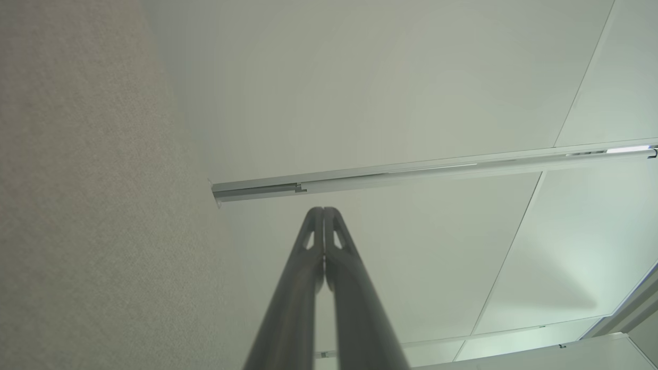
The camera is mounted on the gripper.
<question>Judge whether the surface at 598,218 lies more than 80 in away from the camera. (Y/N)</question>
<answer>N</answer>
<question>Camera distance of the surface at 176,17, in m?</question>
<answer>Somewhere near 0.508 m.</answer>
